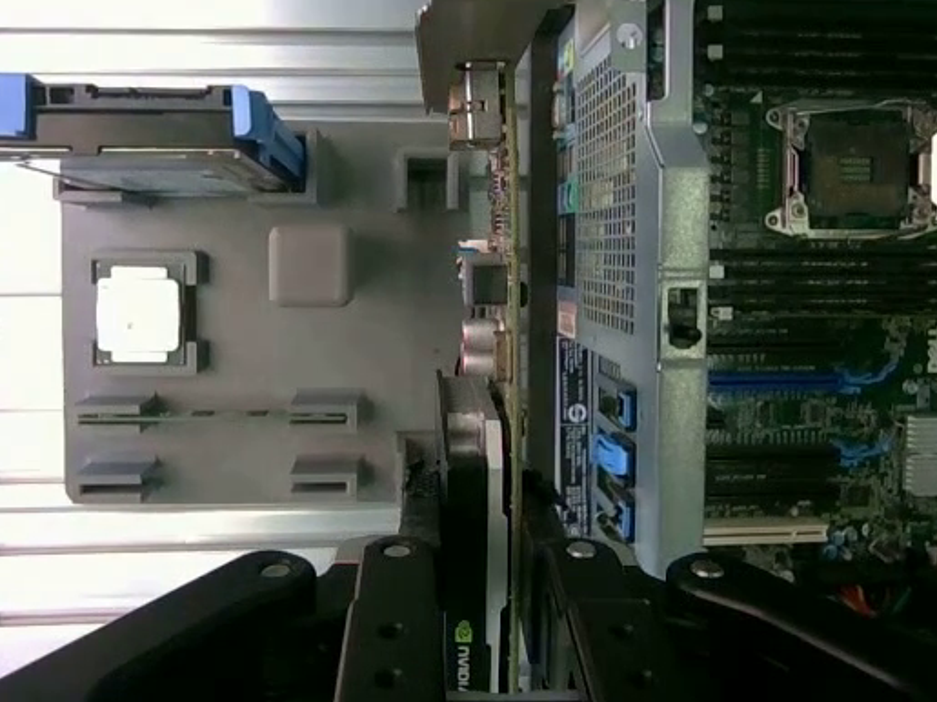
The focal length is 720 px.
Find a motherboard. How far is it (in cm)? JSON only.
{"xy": [866, 130], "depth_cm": 38.8}
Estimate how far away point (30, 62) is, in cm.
38.7
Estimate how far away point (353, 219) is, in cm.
39.2
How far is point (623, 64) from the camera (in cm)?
24.6
